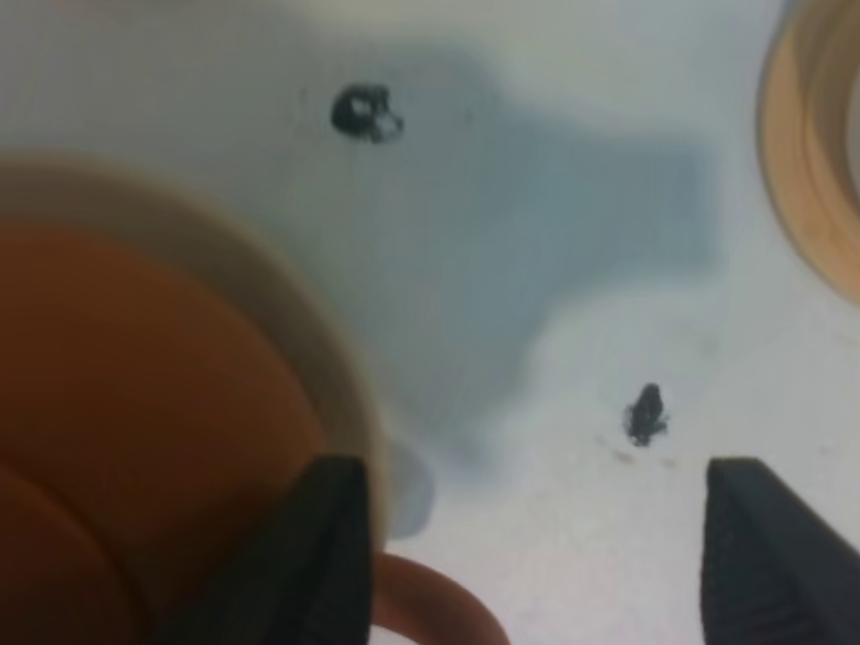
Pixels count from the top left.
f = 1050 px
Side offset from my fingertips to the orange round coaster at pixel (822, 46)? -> Right by 4.9 cm.
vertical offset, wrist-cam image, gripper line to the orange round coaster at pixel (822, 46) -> Up by 3.5 cm.
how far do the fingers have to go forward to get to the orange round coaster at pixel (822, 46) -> 7.7 cm.
